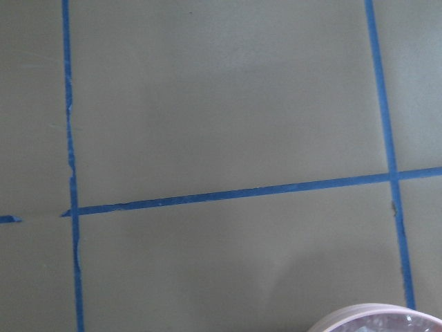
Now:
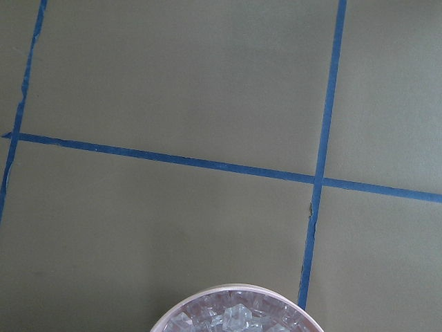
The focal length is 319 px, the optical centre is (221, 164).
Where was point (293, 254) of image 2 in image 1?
[389, 257]
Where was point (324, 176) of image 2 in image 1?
[398, 169]
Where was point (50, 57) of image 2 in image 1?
[88, 124]
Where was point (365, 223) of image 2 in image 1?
out of view
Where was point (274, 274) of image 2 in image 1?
[375, 282]
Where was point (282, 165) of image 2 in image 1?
[352, 171]
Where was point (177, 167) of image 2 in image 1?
[246, 200]
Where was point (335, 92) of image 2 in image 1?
[384, 83]
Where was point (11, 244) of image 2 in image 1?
[101, 321]
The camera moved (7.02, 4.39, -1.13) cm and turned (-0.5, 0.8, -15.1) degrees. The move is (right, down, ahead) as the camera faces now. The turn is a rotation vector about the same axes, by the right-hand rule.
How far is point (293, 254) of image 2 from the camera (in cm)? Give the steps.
In image 1: (389, 257)
Lens distortion: small
Without the rotation = (389, 257) rotated by (0.5, -0.8, 15.1) degrees = (354, 293)
Shift in x = 354 - 293 = 61 px
Pixels from centre = 354 - 221 = 133 px
Depth = (focal length * move right - pixels from centre * move ahead) / shift = (319 * 7.02 - 133 * (-1.13)) / 61 = (2239.38 - (-150.29)) / 61 = 2389.67 / 61 = 39.2 cm
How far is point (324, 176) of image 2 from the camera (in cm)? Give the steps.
In image 1: (398, 169)
Lens distortion: small
Without the rotation = (398, 169) rotated by (0.5, -0.8, 15.1) degrees = (385, 211)
Shift in x = 385 - 324 = 61 px
Pixels from centre = 385 - 221 = 164 px
Depth = (focal length * move right - pixels from centre * move ahead) / shift = (319 * 7.02 - 164 * (-1.13)) / 61 = (2239.38 - (-185.32)) / 61 = 2424.7 / 61 = 39.7 cm
